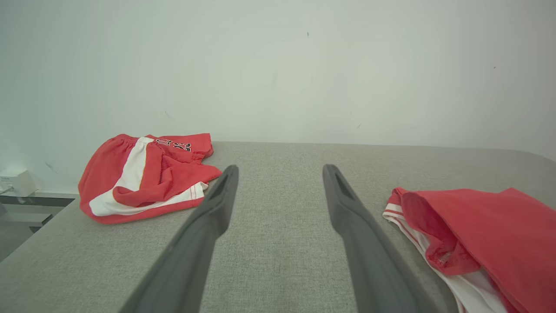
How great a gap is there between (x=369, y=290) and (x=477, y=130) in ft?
2.94

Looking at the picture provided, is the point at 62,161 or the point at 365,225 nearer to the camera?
the point at 365,225

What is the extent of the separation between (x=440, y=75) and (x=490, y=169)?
1.100 feet

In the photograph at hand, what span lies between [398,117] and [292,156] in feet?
1.44

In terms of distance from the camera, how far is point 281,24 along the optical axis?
1.764ft

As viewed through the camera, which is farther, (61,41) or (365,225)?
(61,41)

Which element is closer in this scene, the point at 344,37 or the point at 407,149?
the point at 407,149

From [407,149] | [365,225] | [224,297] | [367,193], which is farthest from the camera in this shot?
[407,149]

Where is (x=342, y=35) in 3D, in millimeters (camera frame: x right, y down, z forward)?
(172, -344, 552)

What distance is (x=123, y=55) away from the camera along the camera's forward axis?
1.828ft

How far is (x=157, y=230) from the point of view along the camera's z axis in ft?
0.83

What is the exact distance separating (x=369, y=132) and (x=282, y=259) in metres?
0.57

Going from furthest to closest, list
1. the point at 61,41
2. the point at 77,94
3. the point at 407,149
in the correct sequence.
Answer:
the point at 77,94 > the point at 61,41 > the point at 407,149

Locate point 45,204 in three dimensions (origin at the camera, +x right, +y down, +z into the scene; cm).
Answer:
(-85.9, 14.3, 73.2)

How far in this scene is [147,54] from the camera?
0.56 metres

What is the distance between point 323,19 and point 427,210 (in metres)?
0.52

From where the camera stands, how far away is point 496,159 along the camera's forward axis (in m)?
0.46

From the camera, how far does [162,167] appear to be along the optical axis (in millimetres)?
341

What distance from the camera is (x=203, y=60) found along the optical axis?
0.57 meters

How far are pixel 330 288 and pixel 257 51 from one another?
56.8 cm

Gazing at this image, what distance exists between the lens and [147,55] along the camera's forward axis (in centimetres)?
55.9

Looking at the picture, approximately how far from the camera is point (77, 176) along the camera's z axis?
70.8cm

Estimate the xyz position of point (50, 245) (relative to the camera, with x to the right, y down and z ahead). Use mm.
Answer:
(-277, 98, 241)
